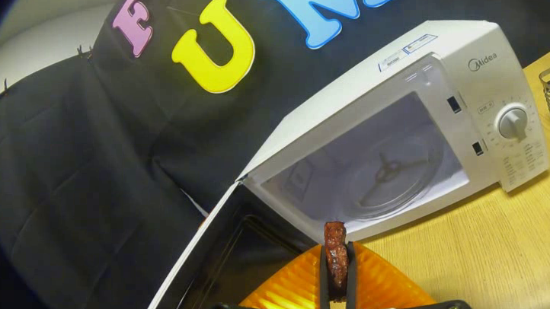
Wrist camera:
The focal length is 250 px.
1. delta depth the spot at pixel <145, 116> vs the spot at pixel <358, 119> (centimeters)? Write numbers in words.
seventy-two centimetres
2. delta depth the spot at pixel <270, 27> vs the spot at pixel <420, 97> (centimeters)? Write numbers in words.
forty-three centimetres
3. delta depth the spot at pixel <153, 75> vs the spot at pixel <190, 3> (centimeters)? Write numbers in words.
eighteen centimetres
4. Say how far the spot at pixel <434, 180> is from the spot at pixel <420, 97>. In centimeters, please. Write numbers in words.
eighteen centimetres
